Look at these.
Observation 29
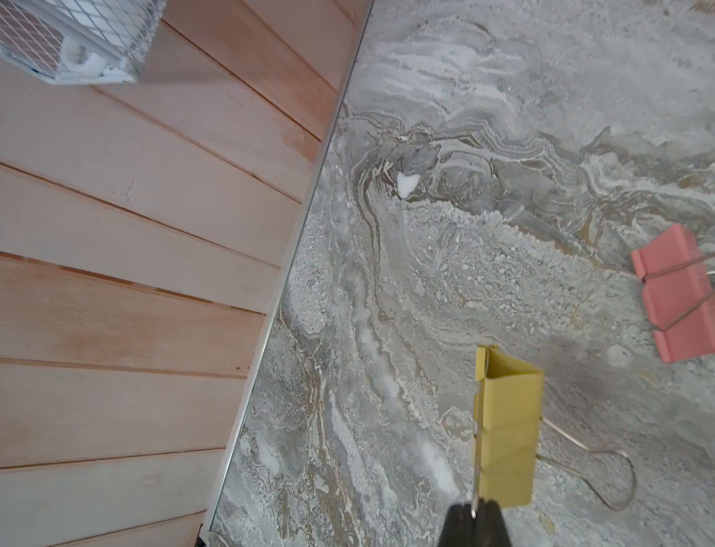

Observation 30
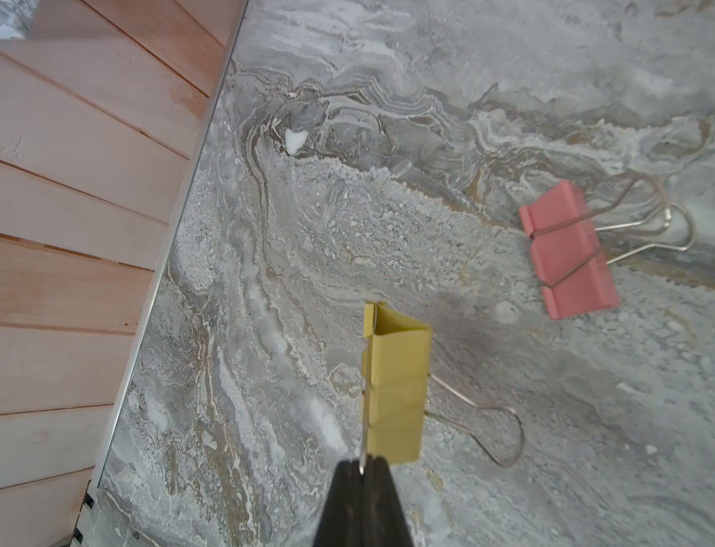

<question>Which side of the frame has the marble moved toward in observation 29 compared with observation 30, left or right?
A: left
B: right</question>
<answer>B</answer>
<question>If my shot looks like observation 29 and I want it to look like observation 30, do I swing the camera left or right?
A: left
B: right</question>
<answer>B</answer>
